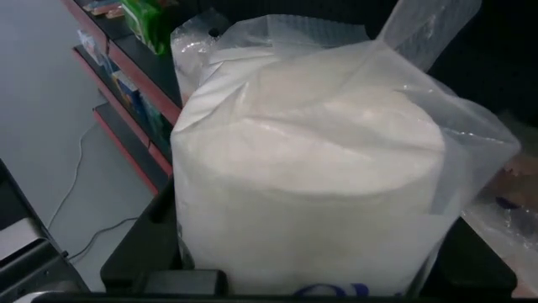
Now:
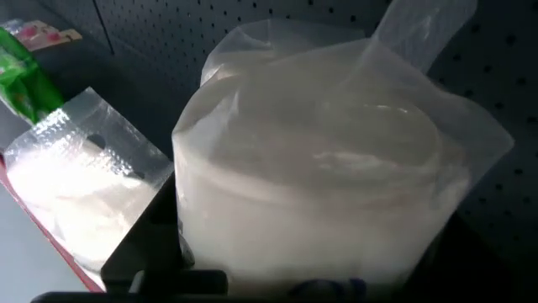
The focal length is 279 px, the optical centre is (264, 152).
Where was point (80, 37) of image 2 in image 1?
[179, 4]
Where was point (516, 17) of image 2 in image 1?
out of view
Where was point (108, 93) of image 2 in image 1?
hidden
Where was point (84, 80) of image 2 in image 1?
hidden
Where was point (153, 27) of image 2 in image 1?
out of view
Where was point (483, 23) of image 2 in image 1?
out of view
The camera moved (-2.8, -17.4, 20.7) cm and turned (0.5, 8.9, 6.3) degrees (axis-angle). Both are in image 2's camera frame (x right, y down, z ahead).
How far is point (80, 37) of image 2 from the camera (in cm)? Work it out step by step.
In image 1: (179, 4)
Lens distortion: small
Without the rotation = (179, 4) rotated by (-0.5, -8.9, -6.3) degrees = (112, 11)
Disparity in x = 112 - 80 = 32 px
Pixels from centre = 112 - 264 = -152 px
Depth = (focal length × move right - pixels from centre × move ahead) / disparity = (279 × (-2.8) - (-152) × 20.7) / 32 = (-781.2 - (-3146.4)) / 32 = 2365.2 / 32 = 73.9 cm
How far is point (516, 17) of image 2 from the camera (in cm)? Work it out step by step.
In image 1: out of view, so can't triangulate
Depth ≈ 20.6 cm
